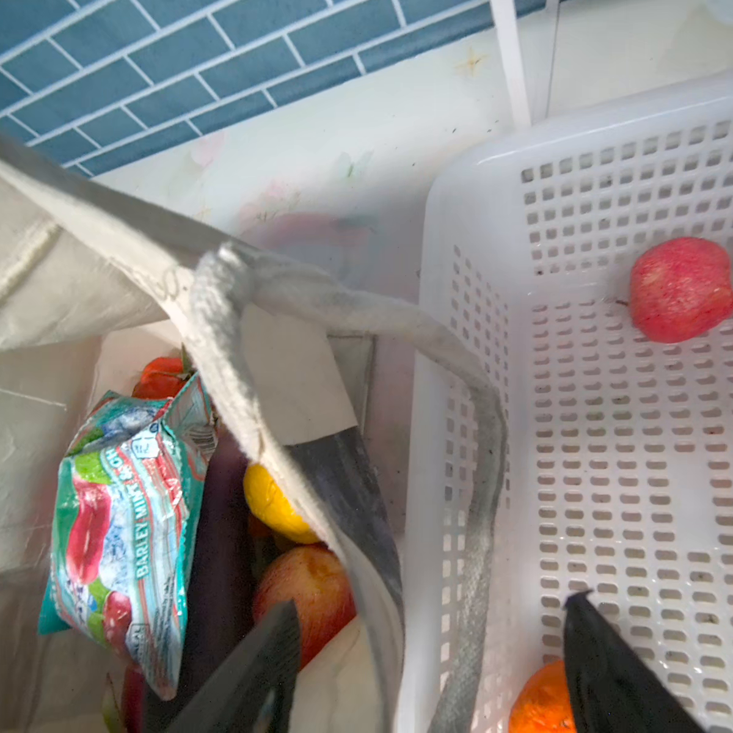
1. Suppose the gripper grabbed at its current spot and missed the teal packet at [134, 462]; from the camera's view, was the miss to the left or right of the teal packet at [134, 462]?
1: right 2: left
1
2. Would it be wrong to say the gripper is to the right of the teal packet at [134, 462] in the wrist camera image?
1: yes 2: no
2
